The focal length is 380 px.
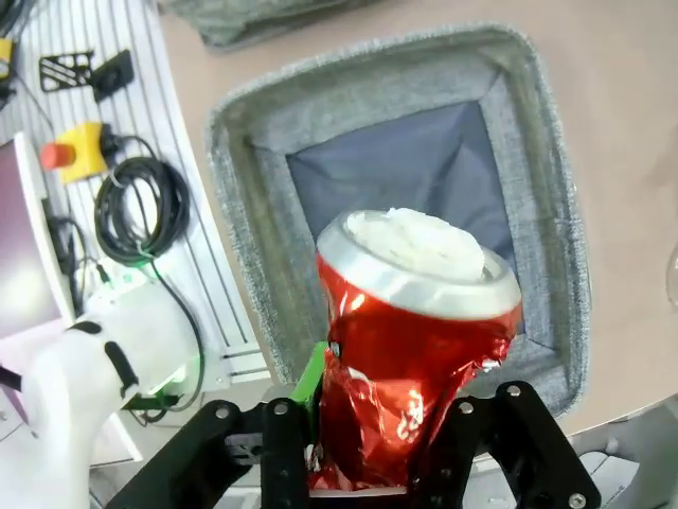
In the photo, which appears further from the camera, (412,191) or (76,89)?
(76,89)

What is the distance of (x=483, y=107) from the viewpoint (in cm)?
26.6

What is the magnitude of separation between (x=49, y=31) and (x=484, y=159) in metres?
0.727

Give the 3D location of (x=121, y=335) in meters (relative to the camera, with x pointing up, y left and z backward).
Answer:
(-0.087, 0.257, -0.396)

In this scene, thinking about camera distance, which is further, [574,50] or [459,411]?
[574,50]

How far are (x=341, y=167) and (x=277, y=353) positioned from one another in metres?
0.152

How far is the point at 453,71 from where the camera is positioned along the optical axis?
25.9 cm

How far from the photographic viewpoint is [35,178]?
48.4 cm

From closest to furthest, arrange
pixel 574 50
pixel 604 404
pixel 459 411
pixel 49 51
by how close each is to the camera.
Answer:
pixel 459 411
pixel 574 50
pixel 604 404
pixel 49 51

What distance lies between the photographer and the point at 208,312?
513mm

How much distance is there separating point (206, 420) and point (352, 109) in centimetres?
24.8

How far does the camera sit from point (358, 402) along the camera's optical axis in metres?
0.103

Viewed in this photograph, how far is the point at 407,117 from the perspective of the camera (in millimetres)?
282

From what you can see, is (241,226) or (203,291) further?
(203,291)

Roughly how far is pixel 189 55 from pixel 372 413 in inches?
13.57

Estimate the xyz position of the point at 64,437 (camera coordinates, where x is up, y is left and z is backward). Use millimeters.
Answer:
(-166, 261, -269)

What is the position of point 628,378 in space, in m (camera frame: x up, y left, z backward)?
(-0.123, -0.305, -0.311)

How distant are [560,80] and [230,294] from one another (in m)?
0.457

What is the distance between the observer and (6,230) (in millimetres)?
469

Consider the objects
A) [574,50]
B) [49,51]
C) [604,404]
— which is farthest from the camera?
[49,51]

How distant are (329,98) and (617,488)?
1.836 m

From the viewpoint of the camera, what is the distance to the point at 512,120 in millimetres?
260

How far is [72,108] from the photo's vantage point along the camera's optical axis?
0.478 meters
